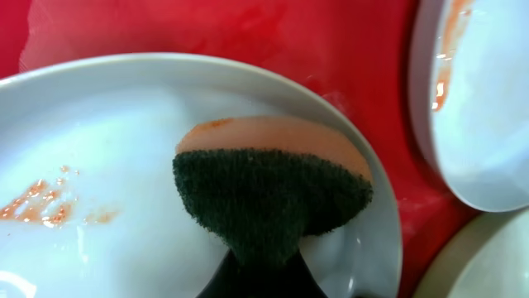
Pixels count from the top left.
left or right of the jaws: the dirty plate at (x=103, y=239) left
